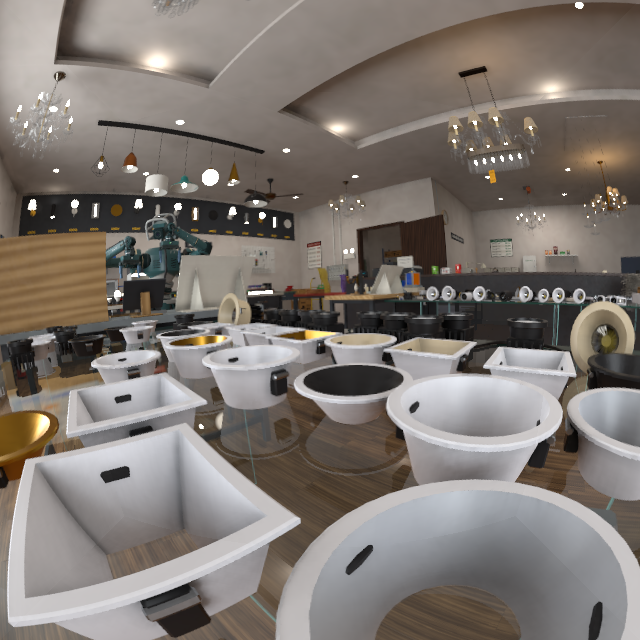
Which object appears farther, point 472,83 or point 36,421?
point 472,83

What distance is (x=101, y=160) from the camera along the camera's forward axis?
2.086 metres

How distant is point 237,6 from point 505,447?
2.760 m

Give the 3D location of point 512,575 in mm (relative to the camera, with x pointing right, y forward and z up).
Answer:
(73, 61, -96)

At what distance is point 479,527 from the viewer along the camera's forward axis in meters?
0.080

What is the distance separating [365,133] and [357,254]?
2.810 meters

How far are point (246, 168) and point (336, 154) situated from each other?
1.452 m

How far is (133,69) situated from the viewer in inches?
57.04

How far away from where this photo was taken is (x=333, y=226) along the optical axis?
6375 mm

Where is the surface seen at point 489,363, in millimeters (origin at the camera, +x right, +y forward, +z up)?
(166, 249, -43)

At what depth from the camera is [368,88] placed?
247.1 centimetres

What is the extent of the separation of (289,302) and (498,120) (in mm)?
5931

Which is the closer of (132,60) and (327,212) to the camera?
(132,60)

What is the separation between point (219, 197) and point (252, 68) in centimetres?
384.3

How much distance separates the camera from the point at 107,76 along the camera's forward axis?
1.375 metres

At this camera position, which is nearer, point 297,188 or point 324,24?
point 324,24

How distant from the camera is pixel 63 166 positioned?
250.8 cm

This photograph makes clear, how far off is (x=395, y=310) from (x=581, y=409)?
137.13 inches

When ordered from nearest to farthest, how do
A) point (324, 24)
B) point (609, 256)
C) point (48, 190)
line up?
point (324, 24) → point (48, 190) → point (609, 256)

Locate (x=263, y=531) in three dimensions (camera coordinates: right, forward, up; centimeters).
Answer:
(-1.6, 6.6, -6.0)

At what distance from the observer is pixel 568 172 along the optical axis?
330.5cm

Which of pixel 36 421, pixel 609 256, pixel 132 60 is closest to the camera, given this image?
pixel 36 421

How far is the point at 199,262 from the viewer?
1306 mm
